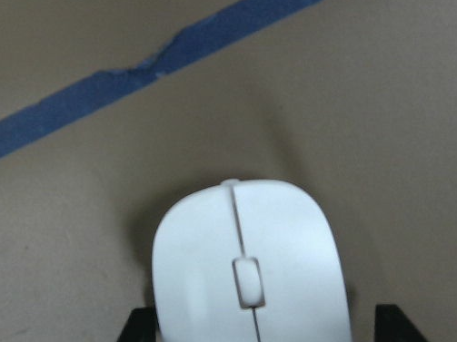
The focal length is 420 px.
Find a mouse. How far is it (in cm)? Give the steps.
Pixel: (249, 286)
Edges: (154, 297), (343, 277)
Span in pixels = √((343 - 154)² + (297 - 277)²) = 190 px
Physical span ≈ 5.7 cm
Distance from the camera = focal length × physical span / span in pixels = 420 × 5.7 / 190 = 12.6 cm
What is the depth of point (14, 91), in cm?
12.4
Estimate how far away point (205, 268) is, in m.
0.12
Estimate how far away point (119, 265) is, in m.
0.14
